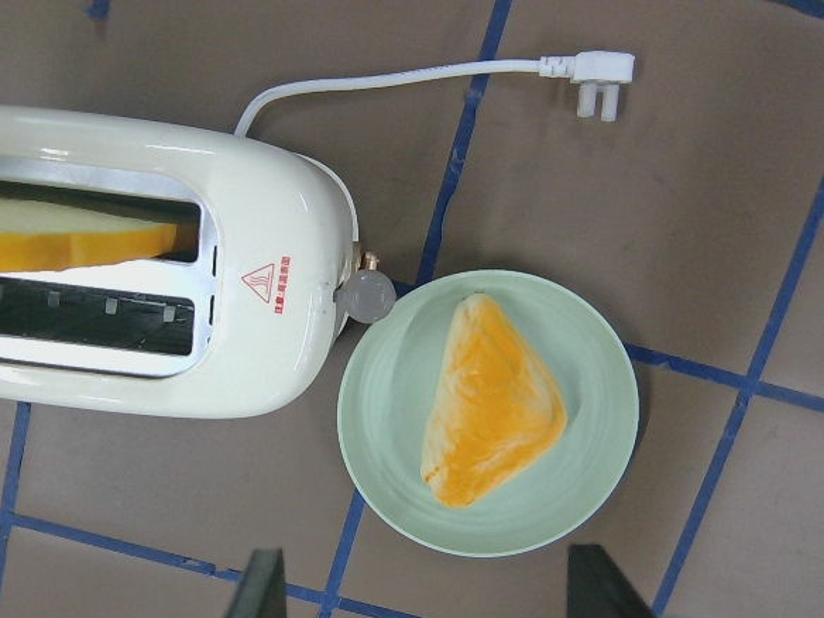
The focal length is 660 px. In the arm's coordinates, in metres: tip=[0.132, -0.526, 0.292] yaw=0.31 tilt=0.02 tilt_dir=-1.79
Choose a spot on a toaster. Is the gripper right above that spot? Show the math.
Toaster: pixel (220, 330)
Spot straight below the gripper: (399, 367)
Gap right in the image ≈ -0.081 m
Gap up in the image ≈ 0.046 m
Image right, in the arm's axes = (cos(yaw), sin(yaw)) = (cos(0.31), sin(0.31)) = (0.952, 0.305)
Image up, in the arm's axes = (-sin(yaw), cos(yaw)) = (-0.305, 0.952)
Move = gap right · image right + gap up · image up = -0.081 · (0.952, 0.305) + 0.046 · (-0.305, 0.952) = (-0.091, 0.019) m
New position = tip + move = (0.132, -0.526) + (-0.091, 0.019) = (0.041, -0.507) m
Length of the move = √((-0.091)² + 0.019²) = 0.093 m
Lined up (within 0.02 m)? 0.093 ≥ 0.02, so no
